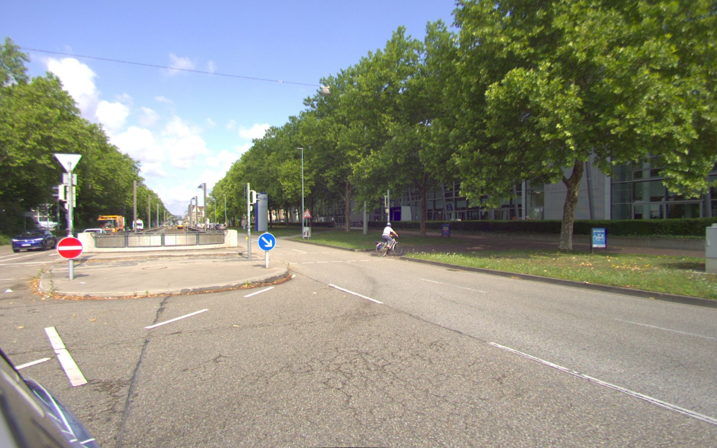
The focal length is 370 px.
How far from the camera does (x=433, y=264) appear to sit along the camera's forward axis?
17.2 meters

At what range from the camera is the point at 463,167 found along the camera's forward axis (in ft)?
60.4

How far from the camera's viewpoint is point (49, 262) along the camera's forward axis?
1728 centimetres

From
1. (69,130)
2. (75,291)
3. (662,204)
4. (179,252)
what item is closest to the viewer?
(75,291)

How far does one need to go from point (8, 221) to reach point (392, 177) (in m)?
36.7

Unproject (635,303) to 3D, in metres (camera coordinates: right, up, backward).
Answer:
(7.16, -1.98, -9.45)

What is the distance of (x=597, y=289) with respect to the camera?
1058 centimetres

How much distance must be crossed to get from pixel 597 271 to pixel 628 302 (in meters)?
5.52

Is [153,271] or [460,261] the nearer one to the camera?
[153,271]

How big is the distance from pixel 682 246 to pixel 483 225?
14956 millimetres

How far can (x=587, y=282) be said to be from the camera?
1115 centimetres

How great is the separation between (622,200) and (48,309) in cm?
4090

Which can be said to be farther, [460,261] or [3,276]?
[460,261]

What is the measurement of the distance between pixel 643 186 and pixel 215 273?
3812cm

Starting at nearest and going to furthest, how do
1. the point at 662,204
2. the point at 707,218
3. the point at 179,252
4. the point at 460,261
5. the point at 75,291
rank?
the point at 75,291 < the point at 460,261 < the point at 179,252 < the point at 662,204 < the point at 707,218

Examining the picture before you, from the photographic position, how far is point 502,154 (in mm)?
16347

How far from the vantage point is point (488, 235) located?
110 ft

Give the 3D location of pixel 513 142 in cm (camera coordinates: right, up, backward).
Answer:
(717, 350, -1668)

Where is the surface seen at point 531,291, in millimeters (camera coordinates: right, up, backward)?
(5364, -2026, -11221)

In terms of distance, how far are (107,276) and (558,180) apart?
18352mm

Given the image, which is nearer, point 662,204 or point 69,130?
point 69,130

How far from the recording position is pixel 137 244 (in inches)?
739

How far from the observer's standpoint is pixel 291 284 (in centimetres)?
1071
